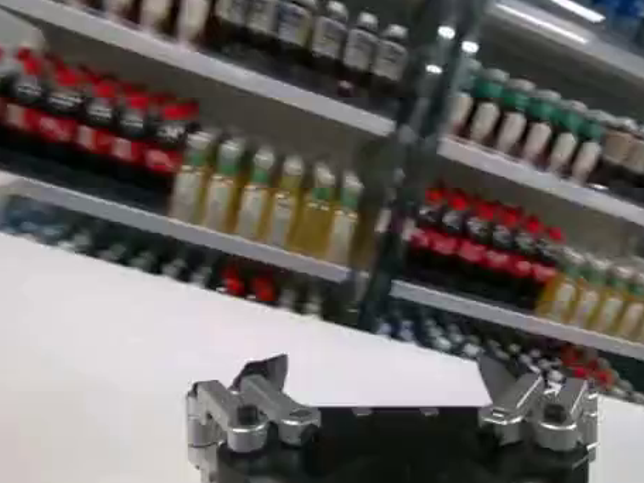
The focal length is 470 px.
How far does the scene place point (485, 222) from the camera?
1.155 meters

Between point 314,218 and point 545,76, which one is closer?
point 314,218

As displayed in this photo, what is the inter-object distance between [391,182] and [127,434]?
778 mm

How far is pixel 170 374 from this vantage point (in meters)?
0.408

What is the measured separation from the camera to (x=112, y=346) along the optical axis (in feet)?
1.387

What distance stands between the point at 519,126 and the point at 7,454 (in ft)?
3.740

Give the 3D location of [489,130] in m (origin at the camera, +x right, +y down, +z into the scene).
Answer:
(0.411, -0.271, 1.115)

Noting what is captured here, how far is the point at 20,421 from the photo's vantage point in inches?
12.31

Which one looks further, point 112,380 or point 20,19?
point 20,19

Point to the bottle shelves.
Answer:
(470, 168)

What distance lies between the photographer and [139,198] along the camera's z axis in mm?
1080

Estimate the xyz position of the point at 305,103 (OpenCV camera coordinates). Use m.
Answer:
(-0.033, -0.303, 1.038)

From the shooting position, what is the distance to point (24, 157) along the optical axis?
41.20 inches

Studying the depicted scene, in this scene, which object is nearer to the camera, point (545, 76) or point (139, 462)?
point (139, 462)

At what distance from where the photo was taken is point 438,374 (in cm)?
56.1

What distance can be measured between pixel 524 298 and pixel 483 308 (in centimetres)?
14.7

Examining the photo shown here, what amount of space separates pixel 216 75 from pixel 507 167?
2.329 ft

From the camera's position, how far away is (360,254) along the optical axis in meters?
1.070
